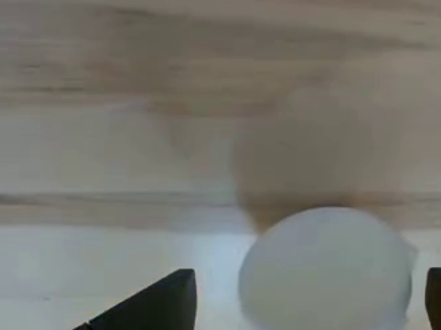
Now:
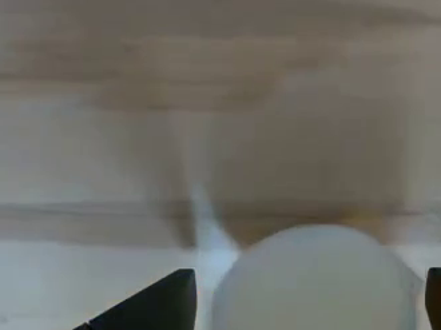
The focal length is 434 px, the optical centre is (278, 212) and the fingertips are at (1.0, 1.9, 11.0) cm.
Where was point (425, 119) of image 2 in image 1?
[413, 123]
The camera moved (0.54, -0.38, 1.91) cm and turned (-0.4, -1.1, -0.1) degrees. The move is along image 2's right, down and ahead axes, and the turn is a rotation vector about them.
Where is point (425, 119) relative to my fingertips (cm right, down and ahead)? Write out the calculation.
Same point in image 1: (413, 123)
Lens distortion: small
Corrected for the turn = (413, 123) rotated by (0.4, 1.1, 0.1) degrees = (423, 120)
Shift in x = 423 − 425 = -2 px, too small to triangulate
Depth ≈ 9.3 cm
Right of the camera = (x − centre x) × depth / focal length = (425 − 278) × 9.3 / 434 = 3.2 cm
Down from the camera = (y − centre y) × depth / focal length = (119 − 212) × 9.3 / 434 = -2.0 cm
From the fingertips = (right, down, depth) − fingertips = (3.2, -2.0, 9.3) − (1.0, 1.9, 11.0) = (2.2, -3.9, -1.7) cm
Between the fingers? no
